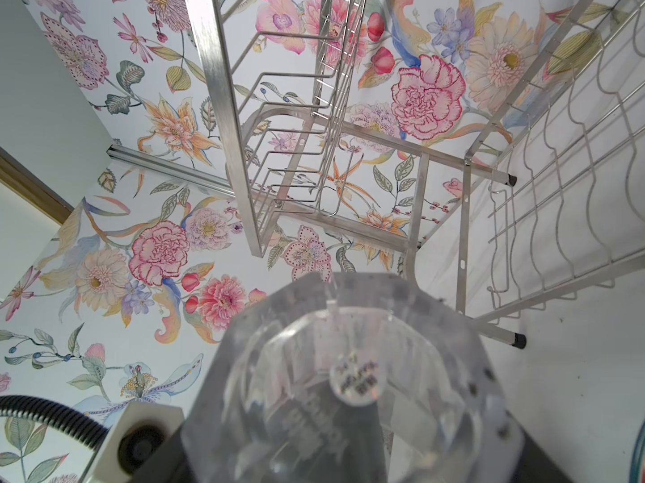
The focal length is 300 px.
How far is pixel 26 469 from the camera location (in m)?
0.66

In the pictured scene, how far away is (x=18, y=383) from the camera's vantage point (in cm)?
71.4

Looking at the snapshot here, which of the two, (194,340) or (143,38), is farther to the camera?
(194,340)

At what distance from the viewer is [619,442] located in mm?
219

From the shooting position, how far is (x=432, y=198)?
0.72m

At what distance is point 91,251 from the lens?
83.0 centimetres

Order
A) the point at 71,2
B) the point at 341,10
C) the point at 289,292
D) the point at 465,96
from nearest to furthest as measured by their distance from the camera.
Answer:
the point at 289,292 → the point at 341,10 → the point at 465,96 → the point at 71,2

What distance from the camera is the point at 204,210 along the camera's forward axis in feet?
2.97

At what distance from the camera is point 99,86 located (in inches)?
29.42

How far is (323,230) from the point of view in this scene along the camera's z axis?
36.05 inches

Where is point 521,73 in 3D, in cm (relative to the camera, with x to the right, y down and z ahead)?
(30.1, -23.7, 41.3)

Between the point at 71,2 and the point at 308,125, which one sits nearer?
the point at 308,125

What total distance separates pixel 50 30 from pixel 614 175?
994 mm

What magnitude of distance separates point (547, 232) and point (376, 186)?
444mm

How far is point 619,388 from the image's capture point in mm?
227

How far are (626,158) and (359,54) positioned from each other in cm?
38.6

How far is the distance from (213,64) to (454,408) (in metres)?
0.16

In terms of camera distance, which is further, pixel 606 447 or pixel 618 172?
pixel 618 172

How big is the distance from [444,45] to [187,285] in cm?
76.7

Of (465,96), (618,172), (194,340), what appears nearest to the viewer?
(618,172)

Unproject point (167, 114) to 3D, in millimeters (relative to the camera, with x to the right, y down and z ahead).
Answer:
(-377, -296, 754)

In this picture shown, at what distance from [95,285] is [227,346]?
0.90m

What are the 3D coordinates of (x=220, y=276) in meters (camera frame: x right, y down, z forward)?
(-0.268, 0.085, 0.838)
